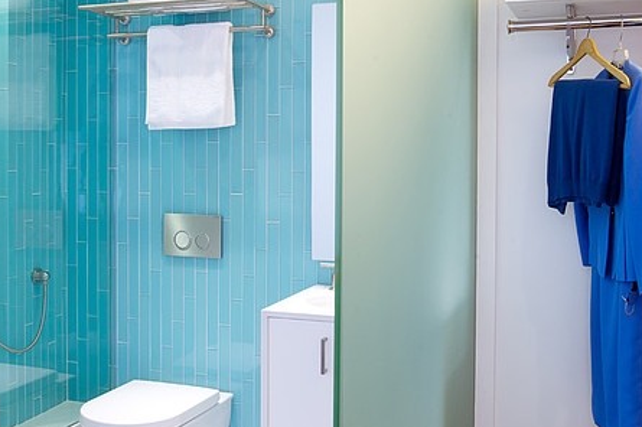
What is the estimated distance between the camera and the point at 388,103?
1742mm

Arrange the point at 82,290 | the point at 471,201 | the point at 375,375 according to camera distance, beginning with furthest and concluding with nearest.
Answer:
the point at 471,201 → the point at 82,290 → the point at 375,375

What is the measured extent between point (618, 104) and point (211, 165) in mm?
1143

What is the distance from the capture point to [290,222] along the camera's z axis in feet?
8.00

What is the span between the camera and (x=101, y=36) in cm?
219

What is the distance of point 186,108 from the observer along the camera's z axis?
2.32 m

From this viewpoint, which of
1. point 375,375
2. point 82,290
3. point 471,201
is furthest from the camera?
point 471,201

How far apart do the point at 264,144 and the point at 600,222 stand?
97 centimetres

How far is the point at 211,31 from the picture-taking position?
2318 millimetres

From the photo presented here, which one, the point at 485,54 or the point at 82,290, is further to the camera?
the point at 485,54

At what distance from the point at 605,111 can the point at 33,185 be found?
4.97 feet

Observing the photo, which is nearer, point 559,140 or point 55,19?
point 55,19

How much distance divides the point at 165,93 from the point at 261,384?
2.82 ft

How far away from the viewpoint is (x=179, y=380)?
2509 millimetres

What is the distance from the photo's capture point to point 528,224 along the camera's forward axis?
9.01ft

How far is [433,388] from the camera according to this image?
217 cm

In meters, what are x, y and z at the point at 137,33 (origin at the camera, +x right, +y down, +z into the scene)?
(-0.51, -0.50, 2.28)

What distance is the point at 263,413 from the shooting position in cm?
234

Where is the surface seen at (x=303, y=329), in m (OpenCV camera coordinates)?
(-0.05, 0.31, 2.27)

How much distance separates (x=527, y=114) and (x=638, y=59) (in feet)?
1.18

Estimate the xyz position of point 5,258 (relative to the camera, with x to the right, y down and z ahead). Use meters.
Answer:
(-0.62, 0.09, 1.62)

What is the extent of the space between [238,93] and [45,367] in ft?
3.09

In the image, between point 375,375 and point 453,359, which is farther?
point 453,359
